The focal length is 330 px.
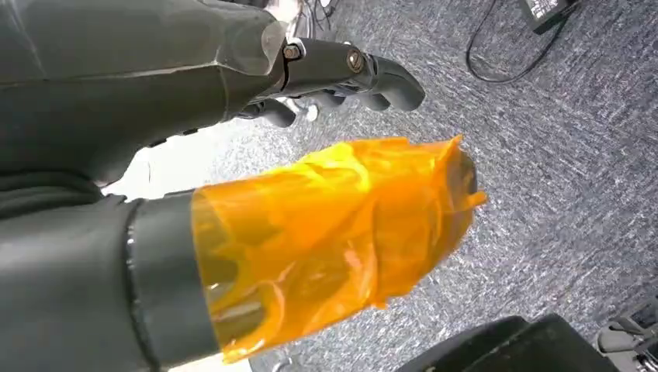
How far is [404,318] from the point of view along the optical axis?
0.73m

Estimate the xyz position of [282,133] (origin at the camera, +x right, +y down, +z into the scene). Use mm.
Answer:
(-174, -182, 1117)

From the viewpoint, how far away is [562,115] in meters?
0.49

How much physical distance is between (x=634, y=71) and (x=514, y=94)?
152 millimetres

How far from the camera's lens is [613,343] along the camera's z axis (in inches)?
17.22

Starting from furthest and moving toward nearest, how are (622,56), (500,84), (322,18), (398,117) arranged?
(322,18), (398,117), (500,84), (622,56)

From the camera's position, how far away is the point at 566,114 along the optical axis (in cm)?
49.0

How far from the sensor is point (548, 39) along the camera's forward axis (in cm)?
50.8

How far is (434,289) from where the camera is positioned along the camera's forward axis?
0.68 m

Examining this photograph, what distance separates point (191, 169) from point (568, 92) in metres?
1.80

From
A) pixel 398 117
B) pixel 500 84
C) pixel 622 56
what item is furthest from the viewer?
pixel 398 117

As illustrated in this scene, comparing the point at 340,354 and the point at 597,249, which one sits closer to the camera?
the point at 597,249

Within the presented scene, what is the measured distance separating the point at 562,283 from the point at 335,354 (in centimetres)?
61.0

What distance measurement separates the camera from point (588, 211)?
47.2cm

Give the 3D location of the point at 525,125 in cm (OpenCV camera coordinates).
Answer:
(31.0, -10.2, 53.6)

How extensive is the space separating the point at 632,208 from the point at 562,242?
0.322 feet

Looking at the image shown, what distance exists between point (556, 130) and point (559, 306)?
10.61 inches

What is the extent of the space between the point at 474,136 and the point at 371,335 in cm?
52.1

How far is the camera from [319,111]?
0.96 m

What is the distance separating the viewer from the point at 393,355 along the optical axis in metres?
0.75

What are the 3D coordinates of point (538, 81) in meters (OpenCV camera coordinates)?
(0.321, -0.168, 0.520)

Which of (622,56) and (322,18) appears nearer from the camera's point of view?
(622,56)
